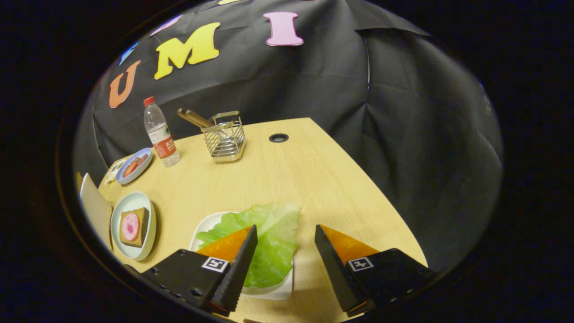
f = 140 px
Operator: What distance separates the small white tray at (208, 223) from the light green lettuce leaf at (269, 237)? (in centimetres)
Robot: about 10.3 centimeters
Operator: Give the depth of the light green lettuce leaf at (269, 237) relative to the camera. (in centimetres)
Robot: about 15.1 centimeters
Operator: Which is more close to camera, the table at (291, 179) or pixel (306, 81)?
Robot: the table at (291, 179)
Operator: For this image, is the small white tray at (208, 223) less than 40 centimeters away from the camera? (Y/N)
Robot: Y
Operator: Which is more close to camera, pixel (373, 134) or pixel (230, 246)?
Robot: pixel (230, 246)
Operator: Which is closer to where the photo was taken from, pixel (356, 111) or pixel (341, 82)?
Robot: pixel (341, 82)
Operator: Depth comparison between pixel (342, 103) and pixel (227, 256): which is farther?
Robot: pixel (342, 103)
